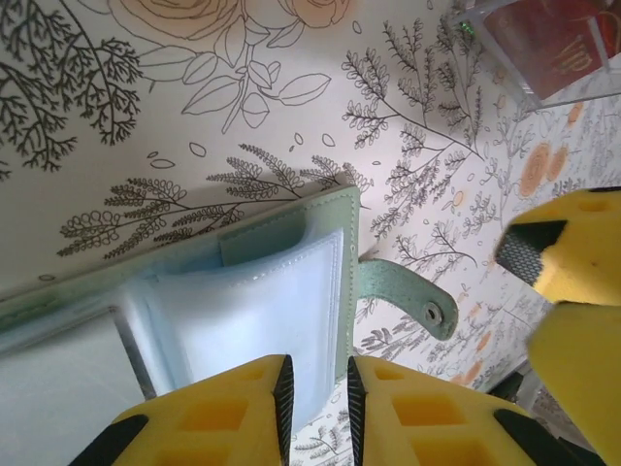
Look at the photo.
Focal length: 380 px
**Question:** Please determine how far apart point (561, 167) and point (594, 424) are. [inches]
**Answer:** 11.0in

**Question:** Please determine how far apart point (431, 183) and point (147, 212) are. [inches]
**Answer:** 5.2in

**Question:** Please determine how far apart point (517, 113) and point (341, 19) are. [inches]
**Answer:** 5.8in

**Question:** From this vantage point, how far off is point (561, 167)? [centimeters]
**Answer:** 29.5cm

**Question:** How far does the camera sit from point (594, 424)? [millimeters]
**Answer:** 71mm

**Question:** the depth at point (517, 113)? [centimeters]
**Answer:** 21.5cm

